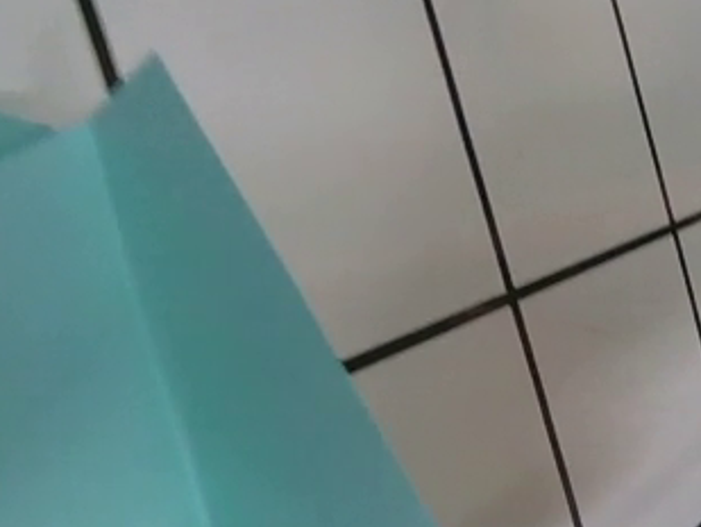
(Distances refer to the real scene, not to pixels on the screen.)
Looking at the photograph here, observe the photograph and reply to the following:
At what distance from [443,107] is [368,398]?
0.275ft

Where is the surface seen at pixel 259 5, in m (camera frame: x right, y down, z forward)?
(-0.020, -0.056, 0.208)

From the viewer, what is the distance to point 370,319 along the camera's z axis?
0.21m

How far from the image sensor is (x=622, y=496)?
0.27 m

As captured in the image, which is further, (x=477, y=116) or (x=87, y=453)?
(x=477, y=116)

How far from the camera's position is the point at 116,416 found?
166mm

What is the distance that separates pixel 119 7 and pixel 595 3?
18.0 centimetres

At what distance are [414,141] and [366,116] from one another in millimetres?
16

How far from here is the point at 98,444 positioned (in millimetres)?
162

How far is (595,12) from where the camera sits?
0.30m

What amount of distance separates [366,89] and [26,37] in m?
0.08

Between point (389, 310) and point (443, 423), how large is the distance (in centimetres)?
3.2

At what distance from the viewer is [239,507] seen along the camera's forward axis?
170mm

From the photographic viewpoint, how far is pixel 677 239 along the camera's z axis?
317 mm

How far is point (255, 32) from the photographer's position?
0.677 ft

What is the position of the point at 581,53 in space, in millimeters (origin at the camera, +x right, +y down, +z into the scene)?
(75, -68, 295)

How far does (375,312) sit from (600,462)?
0.318 ft

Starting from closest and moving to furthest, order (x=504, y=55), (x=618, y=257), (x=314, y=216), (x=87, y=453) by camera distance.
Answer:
1. (x=87, y=453)
2. (x=314, y=216)
3. (x=504, y=55)
4. (x=618, y=257)

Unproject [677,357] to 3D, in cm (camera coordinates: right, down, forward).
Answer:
(11.3, 3.2, 30.2)

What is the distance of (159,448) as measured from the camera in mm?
170

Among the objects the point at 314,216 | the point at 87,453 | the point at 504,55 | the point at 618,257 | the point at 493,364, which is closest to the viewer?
the point at 87,453

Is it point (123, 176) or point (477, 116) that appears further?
point (477, 116)

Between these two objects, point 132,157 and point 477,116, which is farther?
point 477,116
